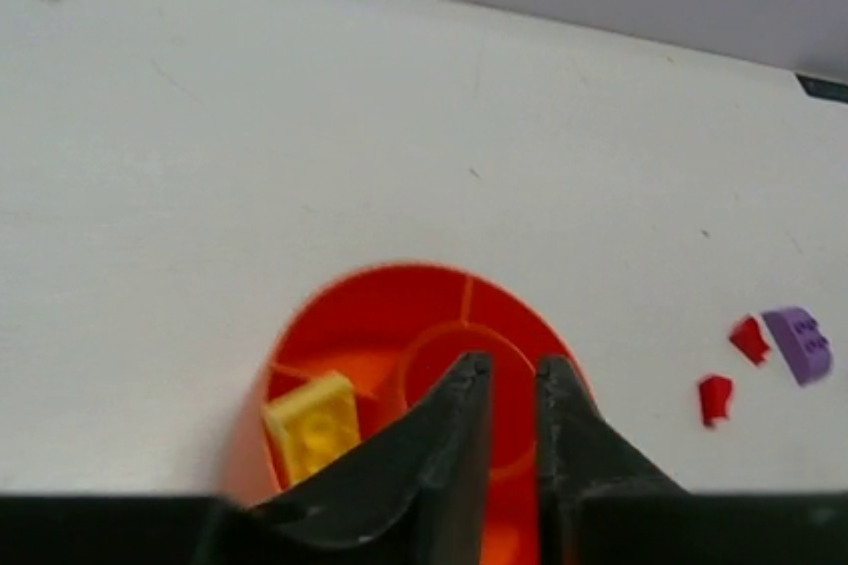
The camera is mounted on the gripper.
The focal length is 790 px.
> Align with the yellow lego seen at <309, 423>: left or right?
left
> The yellow lego seen at <309, 423> — how far ahead of the fingertips along the approach axis (inches)?
2.2
